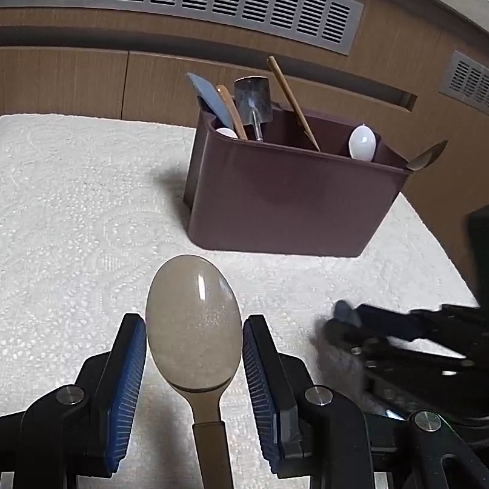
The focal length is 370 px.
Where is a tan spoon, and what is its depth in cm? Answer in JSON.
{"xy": [195, 339], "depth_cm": 11.7}
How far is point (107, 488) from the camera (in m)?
0.156
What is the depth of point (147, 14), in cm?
39.3
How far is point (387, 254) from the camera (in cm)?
35.6
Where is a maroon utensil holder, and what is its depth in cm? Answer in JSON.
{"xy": [272, 194], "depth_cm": 28.0}
